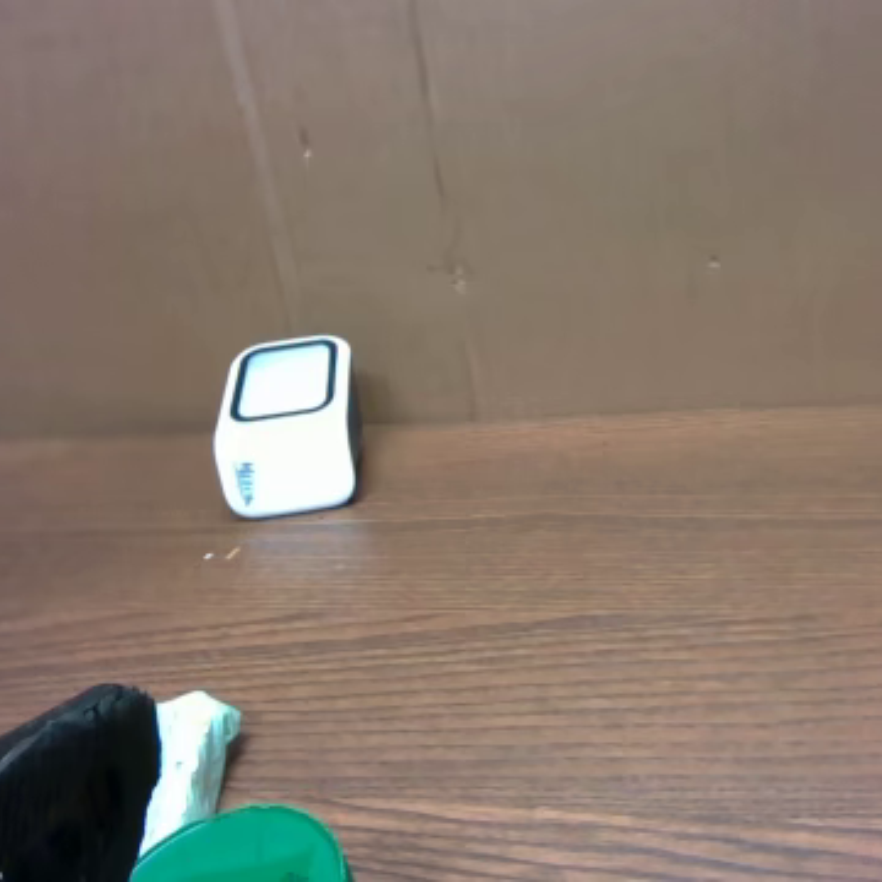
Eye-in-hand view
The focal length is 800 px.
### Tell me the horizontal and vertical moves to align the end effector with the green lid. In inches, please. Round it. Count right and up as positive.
-3, -4

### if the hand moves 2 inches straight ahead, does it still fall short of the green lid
Yes.

